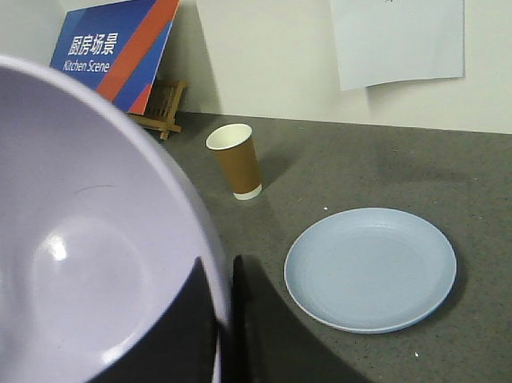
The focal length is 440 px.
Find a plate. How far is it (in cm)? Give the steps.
Location: (368, 269)
Endpoints: (284, 270), (455, 270)
Size in the image = 455 − 284 = 171 px
Actual size ≈ 22.0 cm
Depth = focal length × actual size ÷ size in the image = 440 × 22.0 ÷ 171 = 56.6 cm
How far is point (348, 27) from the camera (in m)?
0.79
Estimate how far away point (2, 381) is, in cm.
16.3
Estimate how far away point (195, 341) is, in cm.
7.5
